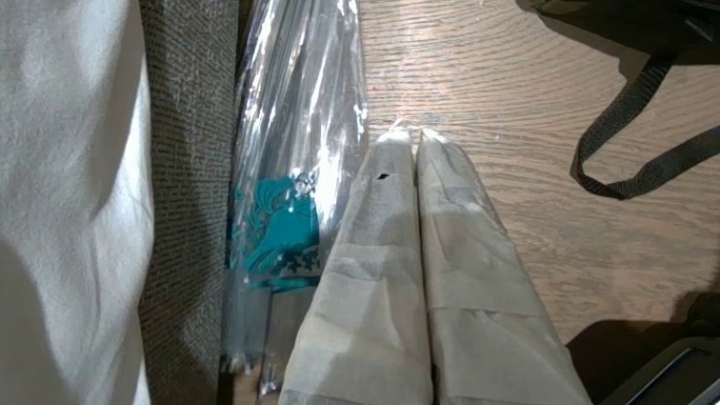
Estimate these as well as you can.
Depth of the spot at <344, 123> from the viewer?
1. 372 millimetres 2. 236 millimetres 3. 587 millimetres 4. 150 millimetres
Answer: 3.
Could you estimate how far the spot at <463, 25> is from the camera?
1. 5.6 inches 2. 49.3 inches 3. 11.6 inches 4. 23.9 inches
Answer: 4.
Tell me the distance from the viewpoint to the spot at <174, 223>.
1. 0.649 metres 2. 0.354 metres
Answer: 2.
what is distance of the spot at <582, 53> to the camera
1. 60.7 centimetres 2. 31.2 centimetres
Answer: 1.
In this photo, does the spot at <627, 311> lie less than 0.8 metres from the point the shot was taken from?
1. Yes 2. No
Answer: 1.
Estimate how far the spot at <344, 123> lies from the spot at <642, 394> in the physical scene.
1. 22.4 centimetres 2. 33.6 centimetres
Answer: 2.
